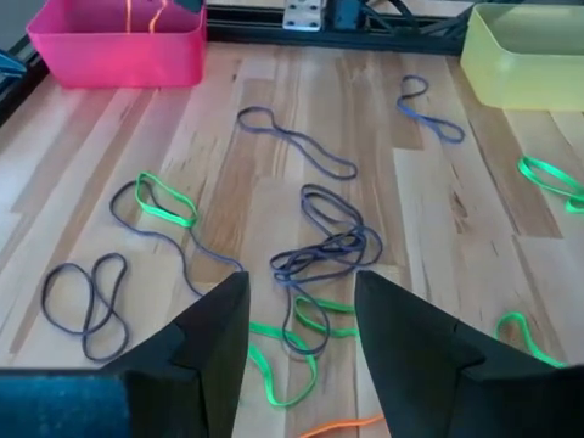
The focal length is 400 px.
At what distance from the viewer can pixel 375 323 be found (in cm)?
9.1

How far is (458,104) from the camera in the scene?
1.511ft

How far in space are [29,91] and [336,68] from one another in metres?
0.36

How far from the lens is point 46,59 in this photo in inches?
16.16

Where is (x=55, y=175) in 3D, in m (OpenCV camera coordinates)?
(-0.220, -0.040, 0.353)

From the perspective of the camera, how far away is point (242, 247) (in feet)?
1.03

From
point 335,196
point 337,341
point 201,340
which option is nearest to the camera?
point 201,340

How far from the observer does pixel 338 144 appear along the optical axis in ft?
1.32

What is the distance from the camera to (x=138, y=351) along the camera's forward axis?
0.06 meters

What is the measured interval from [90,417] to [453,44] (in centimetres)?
59.4

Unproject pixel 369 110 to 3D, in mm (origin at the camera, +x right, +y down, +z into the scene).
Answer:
(85, -121, 444)

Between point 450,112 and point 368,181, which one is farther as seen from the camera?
point 450,112

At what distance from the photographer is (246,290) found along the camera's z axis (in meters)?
0.09

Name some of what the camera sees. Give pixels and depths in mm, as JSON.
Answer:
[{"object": "translucent yellow basket", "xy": [562, 61], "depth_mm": 407}]

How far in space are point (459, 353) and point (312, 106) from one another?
0.41 metres

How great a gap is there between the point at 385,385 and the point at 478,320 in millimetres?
229

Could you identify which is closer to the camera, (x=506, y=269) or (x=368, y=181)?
(x=506, y=269)

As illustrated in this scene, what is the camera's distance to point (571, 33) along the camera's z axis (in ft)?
1.65
